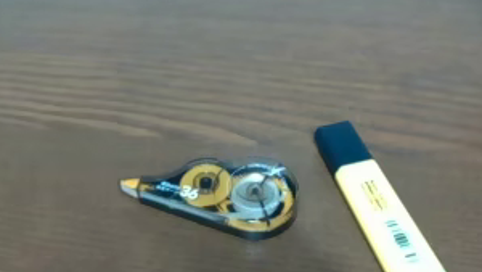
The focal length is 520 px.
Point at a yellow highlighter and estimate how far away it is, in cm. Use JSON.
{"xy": [415, 271], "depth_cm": 24.0}
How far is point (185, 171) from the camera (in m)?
0.296
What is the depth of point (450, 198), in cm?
28.8
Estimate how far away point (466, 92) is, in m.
0.354
